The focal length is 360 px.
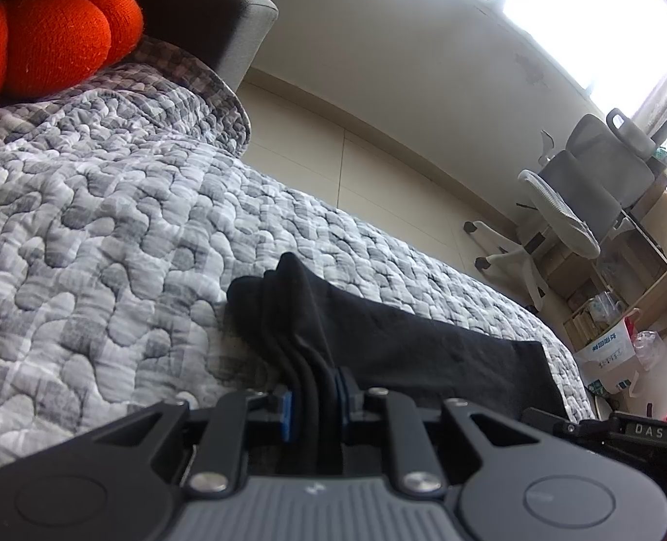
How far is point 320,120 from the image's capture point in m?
1.931

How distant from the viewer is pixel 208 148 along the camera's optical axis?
30.1 centimetres

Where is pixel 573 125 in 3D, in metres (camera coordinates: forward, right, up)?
(1.869, 1.576, 0.967)

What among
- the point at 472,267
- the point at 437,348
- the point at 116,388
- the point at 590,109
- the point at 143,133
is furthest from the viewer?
the point at 590,109

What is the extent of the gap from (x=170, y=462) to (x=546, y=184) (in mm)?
1848

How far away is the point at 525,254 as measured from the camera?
65.16 inches

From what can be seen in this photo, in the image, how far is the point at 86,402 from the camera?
0.361ft

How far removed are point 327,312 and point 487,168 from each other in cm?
227.5

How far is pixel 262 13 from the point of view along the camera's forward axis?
44.5 centimetres

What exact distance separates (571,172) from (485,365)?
1.876m

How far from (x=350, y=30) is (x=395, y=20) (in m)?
0.253

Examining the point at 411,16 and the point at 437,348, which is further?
the point at 411,16

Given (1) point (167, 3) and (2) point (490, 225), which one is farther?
(2) point (490, 225)

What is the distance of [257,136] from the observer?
4.635 ft

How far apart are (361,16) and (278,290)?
80.09 inches

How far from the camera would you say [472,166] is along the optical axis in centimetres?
212.6

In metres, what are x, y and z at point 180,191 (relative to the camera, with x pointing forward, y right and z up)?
(0.213, -0.096, 0.051)

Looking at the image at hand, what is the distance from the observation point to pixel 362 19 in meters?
1.637

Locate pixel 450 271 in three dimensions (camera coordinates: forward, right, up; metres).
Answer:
(0.380, 0.126, -0.001)

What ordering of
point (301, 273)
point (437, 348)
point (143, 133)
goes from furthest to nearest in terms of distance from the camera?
point (143, 133) > point (437, 348) > point (301, 273)

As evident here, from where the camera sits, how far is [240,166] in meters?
0.307

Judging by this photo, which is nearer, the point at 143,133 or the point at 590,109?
the point at 143,133

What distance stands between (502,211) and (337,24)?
1.586 metres
